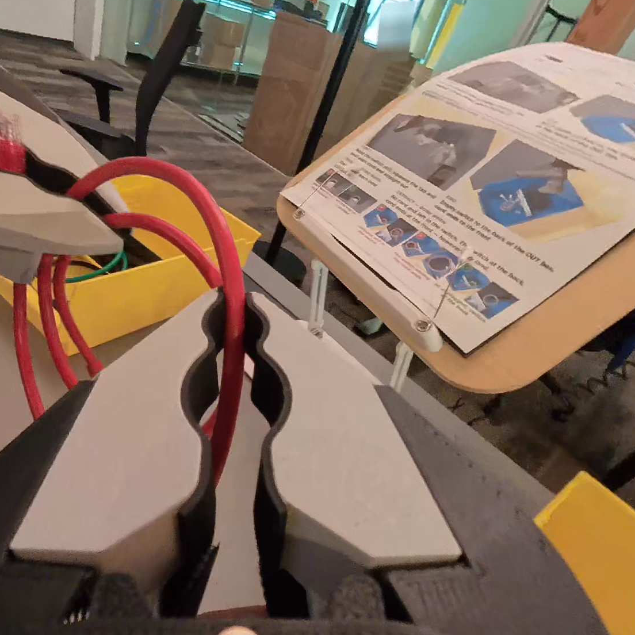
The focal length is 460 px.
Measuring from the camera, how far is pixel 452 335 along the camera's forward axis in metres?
0.400

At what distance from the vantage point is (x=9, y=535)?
0.057m

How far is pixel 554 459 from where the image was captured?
1.929 meters

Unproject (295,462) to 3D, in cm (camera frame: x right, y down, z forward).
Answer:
(-0.5, 2.5, 7.7)

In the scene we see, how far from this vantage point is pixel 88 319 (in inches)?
16.99

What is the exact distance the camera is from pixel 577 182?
0.450 m

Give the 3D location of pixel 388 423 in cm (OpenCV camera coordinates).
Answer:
(1.2, 2.0, 8.8)

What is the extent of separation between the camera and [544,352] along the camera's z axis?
387mm

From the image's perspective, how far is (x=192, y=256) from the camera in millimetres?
171

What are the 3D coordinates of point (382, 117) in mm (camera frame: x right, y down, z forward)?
(64, -228, 574)

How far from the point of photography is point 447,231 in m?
0.465

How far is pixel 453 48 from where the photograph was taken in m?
4.219
